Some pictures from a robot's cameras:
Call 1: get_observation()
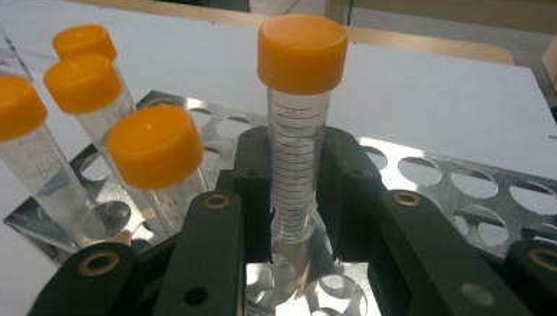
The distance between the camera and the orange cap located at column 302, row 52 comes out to 62 millimeters.
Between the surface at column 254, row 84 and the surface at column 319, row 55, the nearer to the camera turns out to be the surface at column 319, row 55.
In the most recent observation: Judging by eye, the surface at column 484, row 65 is 361 millimeters from the camera.
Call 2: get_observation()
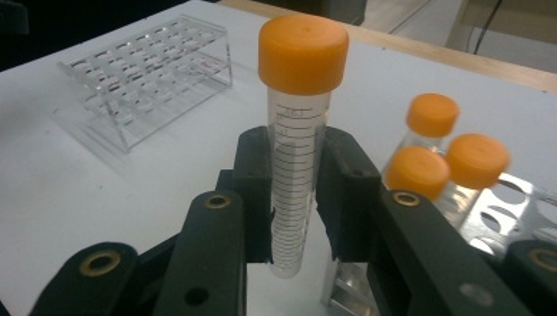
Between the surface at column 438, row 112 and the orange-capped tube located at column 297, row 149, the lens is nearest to the orange-capped tube located at column 297, row 149.
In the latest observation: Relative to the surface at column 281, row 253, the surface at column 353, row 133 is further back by 208 millimeters.
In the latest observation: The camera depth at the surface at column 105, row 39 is 497 millimeters.
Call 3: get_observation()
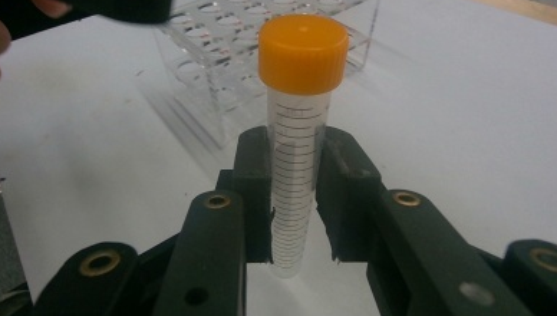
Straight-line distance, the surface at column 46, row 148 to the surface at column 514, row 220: 323 millimeters.
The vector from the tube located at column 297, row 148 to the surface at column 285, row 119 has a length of 9 millimeters.
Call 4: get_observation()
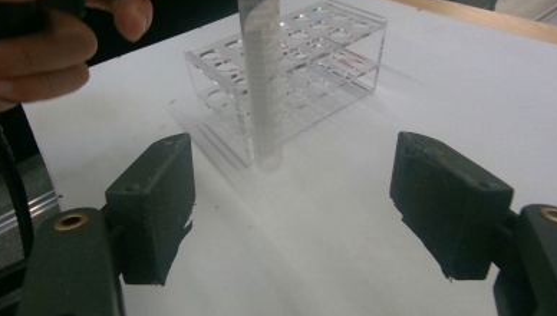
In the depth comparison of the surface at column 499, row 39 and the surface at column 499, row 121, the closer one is the surface at column 499, row 121.
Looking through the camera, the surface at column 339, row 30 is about 262 millimeters away.
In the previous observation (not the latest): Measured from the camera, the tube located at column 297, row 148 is 83 millimeters away.
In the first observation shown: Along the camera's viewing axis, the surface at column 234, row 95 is 315 millimeters out.
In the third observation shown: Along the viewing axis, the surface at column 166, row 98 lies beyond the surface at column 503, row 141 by 40 millimeters.
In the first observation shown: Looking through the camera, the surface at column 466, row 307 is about 46 millimeters away.
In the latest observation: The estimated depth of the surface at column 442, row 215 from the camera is 80 millimeters.
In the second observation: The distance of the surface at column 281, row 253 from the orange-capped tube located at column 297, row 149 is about 51 millimeters.
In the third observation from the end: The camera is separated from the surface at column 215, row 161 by 298 millimeters.
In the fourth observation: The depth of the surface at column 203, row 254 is 205 millimeters.
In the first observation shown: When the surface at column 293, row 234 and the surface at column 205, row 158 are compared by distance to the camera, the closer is the surface at column 293, row 234.
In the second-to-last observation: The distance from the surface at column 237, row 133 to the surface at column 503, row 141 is 193 millimeters.
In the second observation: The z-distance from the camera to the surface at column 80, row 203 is 262 millimeters.
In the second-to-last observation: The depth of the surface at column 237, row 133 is 235 millimeters.
